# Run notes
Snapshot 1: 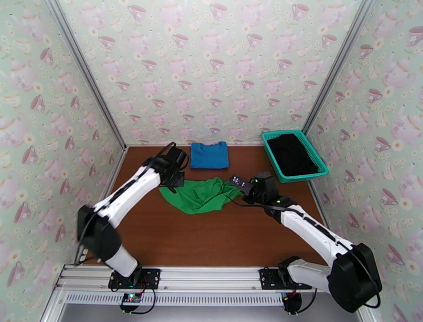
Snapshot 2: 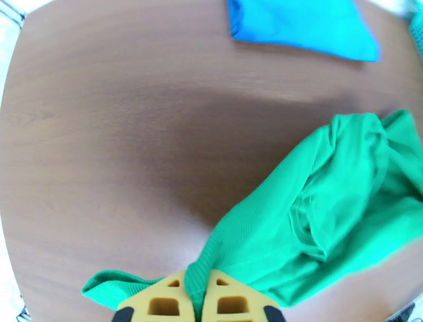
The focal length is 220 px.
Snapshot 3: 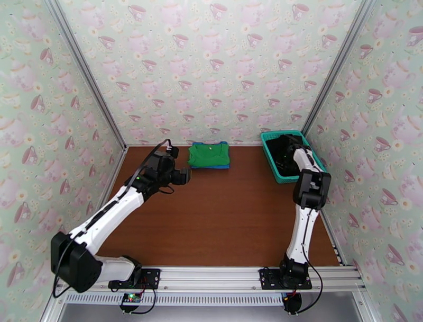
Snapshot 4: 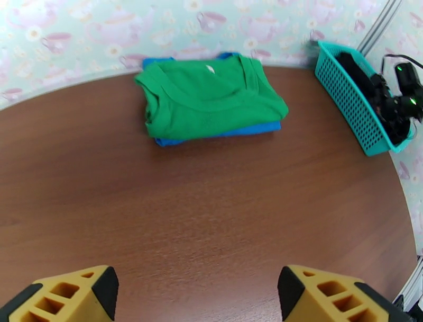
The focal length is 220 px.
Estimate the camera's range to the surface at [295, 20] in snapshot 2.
21.6 centimeters.

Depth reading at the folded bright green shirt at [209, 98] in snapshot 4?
35.6 centimeters.

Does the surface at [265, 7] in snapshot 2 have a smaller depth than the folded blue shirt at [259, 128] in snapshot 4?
Yes.

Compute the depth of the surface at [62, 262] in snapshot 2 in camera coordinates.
26.3 centimeters.

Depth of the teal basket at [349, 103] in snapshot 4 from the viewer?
44.8 centimeters.

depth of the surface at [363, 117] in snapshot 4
41.5 centimeters.

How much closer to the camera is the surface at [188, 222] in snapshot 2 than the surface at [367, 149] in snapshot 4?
18.0 centimeters.

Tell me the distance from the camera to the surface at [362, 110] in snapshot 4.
41.0 centimeters.

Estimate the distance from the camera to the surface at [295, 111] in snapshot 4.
45.0 centimeters.

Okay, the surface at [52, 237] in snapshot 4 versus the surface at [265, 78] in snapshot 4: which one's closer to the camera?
The surface at [52, 237] in snapshot 4.

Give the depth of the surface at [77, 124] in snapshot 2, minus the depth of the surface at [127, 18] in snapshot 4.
-6.7 centimeters.

